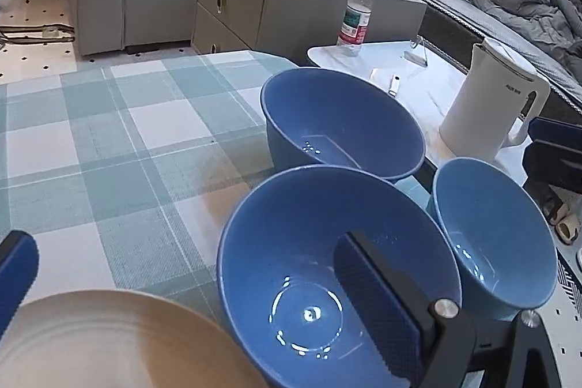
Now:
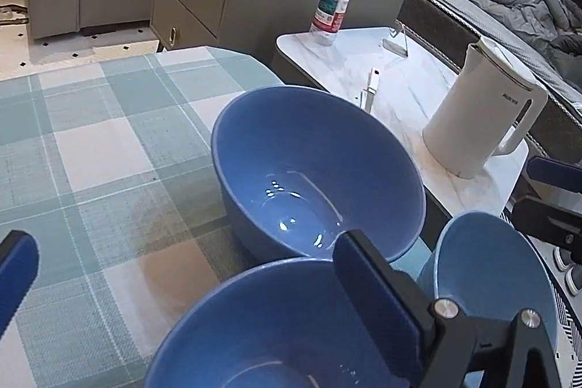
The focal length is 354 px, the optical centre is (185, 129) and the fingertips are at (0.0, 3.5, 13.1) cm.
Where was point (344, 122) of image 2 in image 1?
[364, 98]
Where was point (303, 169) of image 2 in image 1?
[331, 134]
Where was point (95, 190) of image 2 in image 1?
[165, 148]
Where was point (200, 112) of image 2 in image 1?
[246, 97]
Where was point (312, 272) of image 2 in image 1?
[336, 177]
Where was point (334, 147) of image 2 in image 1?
[355, 117]
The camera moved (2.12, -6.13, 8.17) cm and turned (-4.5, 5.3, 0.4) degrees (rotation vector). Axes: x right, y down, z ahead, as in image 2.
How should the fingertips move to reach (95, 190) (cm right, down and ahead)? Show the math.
Match in image 1: (165, 148)
Lens distortion: small
Without the rotation = (165, 148) rotated by (4.5, -5.3, -0.4) degrees = (132, 120)
Shift in y = 120 - 190 = -70 px
Pixels from centre = 120 - 129 = -9 px
Depth = (focal length * move down - pixels from centre * move ahead) / shift = (354 * (-6.13) - (-9) * 8.17) / (-70) = (-2170.02 - (-73.53)) / (-70) = -2096.49 / (-70) = 29.9 cm
Right of the camera ≈ -7.9 cm
Down from the camera ≈ 5.3 cm
From the fingertips = (right, down, depth) - fingertips = (-7.9, 5.3, 29.9) - (0.0, 3.5, 13.1) = (-7.9, 1.8, 16.8) cm
Between the fingers? no
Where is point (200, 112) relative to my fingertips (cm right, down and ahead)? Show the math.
Match in image 1: (246, 97)
Lens distortion: small
Without the rotation = (246, 97) rotated by (4.5, -5.3, -0.4) degrees = (213, 69)
Shift in y = 69 - 112 = -43 px
Pixels from centre = 69 - 129 = -60 px
Depth = (focal length * move down - pixels from centre * move ahead) / shift = (354 * (-6.13) - (-60) * 8.17) / (-43) = (-2170.02 - (-490.2)) / (-43) = -1679.82 / (-43) = 39.1 cm
Right of the camera = (x - centre x) * depth / focal length = (200 - 185) * 39.1 / 354 = 1.7 cm
Down from the camera = (y - centre y) * depth / focal length = (112 - 129) * 39.1 / 354 = -1.9 cm
From the fingertips = (right, down, depth) - fingertips = (1.7, -1.9, 39.1) - (0.0, 3.5, 13.1) = (1.7, -5.4, 26.0) cm
Between the fingers? no
